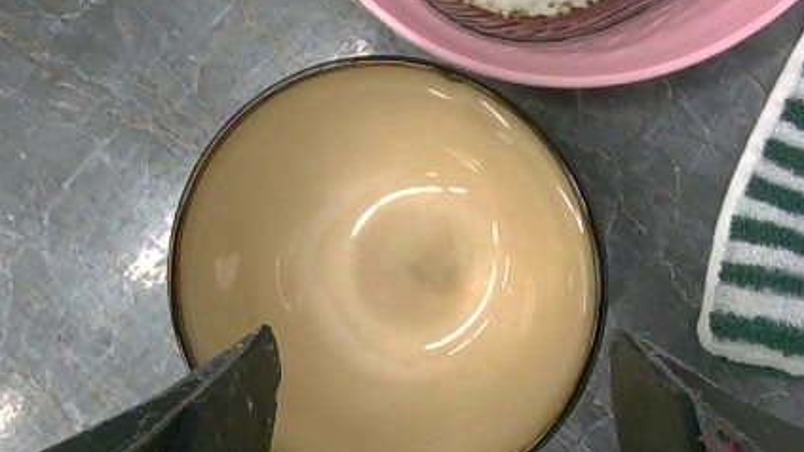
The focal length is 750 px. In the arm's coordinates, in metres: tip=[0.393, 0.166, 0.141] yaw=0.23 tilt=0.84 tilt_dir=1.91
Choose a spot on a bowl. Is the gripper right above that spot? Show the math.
Bowl: at (377, 211)
Where the gripper would land: (486, 301)
Offset right in the image ~ -0.039 m
Offset up in the image ~ 0.032 m
Image right, in the arm's axes = (cos(yaw), sin(yaw)) = (cos(0.23), sin(0.23)) = (0.974, 0.228)
Image up, in the arm's axes = (-sin(yaw), cos(yaw)) = (-0.228, 0.974)
Move = offset right * image right + offset up * image up = -0.039 * (0.974, 0.228) + 0.032 * (-0.228, 0.974) = (-0.045, 0.022) m
Target = tip + move = (0.393, 0.166) + (-0.045, 0.022) = (0.348, 0.188) m
Distance to move = sqrt((-0.045)**2 + 0.022**2) = 0.050 m
Lined up (within 0.02 m)? 0.050 >= 0.02, so no
